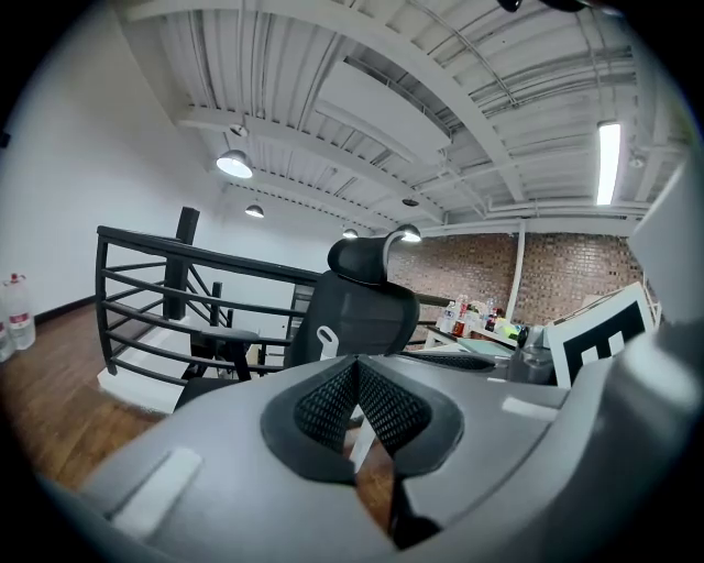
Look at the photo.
the spot at <502, 313> distance to camera: 2.29 m.
the spot at <312, 136> to the spot at <491, 253> dist: 3.80 m.
depth to the spot at <469, 330>: 1.03 m.
the spot at <491, 253> vs the spot at <294, 131> farther: The spot at <491, 253>.
true distance the spot at <462, 252> to the spot at <469, 330>: 2.86 m.
